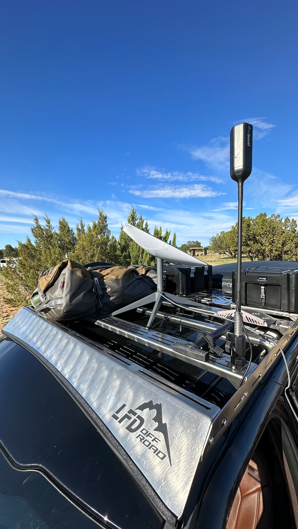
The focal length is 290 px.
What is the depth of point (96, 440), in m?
0.824
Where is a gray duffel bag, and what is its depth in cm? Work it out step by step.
Pixel: (88, 291)
Edges: (31, 296), (154, 283)
Span in pixels = √((154 − 31)² + (296 − 283)²) = 124 px
True span ≈ 67.8 cm
Depth = focal length × true span / span in pixels = 290 × 67.8 / 124 = 158.6 cm
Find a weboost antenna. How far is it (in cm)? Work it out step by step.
Pixel: (240, 176)
Edges: (238, 366), (242, 123)
Span in pixels = √((242 − 238)² + (366 − 123)²) = 243 px
True span ≈ 83.9 cm
Depth = focal length × true span / span in pixels = 290 × 83.9 / 243 = 100.1 cm
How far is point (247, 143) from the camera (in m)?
0.996
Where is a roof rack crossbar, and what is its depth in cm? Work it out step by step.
Pixel: (167, 347)
Edges: (88, 319), (248, 374)
Span in pixels = √((248 − 88)² + (374 − 319)²) = 169 px
True span ≈ 68.7 cm
Depth = focal length × true span / span in pixels = 290 × 68.7 / 169 = 117.9 cm
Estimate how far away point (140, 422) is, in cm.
80.3
